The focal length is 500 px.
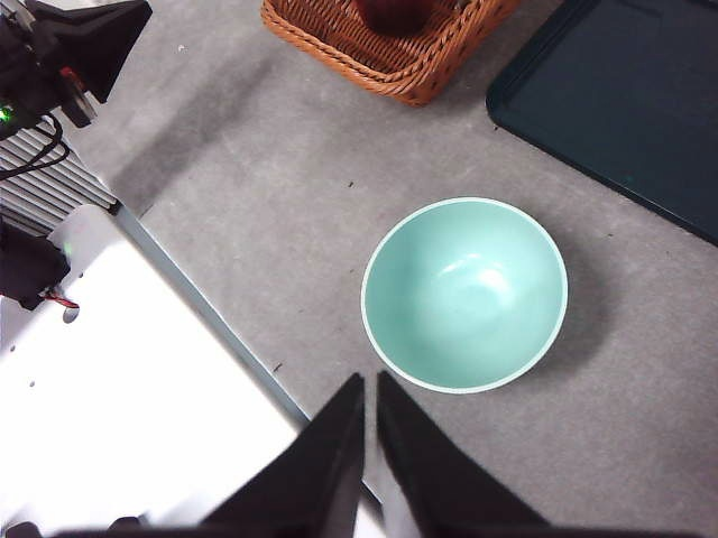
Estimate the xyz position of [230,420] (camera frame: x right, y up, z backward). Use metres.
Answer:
(-0.102, -0.114, -0.377)

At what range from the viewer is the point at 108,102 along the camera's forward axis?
1.886 ft

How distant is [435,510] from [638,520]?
0.870 feet

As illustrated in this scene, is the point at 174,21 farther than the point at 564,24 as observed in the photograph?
Yes

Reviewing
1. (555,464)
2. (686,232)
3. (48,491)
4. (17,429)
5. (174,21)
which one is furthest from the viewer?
(174,21)

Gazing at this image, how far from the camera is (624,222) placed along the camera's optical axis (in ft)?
1.090

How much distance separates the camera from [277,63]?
1.647 feet

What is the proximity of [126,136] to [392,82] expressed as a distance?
329 millimetres

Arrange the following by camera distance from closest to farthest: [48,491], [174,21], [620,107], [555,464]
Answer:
[555,464], [620,107], [48,491], [174,21]

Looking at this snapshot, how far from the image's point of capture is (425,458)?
81 millimetres

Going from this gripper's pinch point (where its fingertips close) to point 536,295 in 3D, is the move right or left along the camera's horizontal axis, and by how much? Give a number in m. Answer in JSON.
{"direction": "right", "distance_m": 0.102}

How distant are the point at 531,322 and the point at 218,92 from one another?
1.278 ft

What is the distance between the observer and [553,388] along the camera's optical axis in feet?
1.021

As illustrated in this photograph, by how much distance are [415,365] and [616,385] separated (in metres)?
0.118

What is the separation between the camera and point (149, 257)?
1.539 feet

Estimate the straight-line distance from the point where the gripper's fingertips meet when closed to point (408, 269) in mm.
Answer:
222

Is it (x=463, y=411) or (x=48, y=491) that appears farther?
(x=48, y=491)

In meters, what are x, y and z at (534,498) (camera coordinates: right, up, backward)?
(0.096, -0.133, -0.293)

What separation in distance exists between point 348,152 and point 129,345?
0.819 feet

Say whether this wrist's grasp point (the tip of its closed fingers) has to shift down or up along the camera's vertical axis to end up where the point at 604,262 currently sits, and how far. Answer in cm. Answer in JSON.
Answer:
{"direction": "up", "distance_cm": 3.3}

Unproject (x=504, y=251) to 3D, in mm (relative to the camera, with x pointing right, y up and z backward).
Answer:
(88, 10, -328)

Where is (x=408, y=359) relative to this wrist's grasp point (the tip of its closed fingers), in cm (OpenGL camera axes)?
(2.4, -2.6, -18.5)

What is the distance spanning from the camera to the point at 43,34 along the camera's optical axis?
0.351m

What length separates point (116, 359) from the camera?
43.4cm

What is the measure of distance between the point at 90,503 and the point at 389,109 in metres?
0.396

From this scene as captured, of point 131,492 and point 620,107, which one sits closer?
point 620,107

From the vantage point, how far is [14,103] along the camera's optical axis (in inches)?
14.06
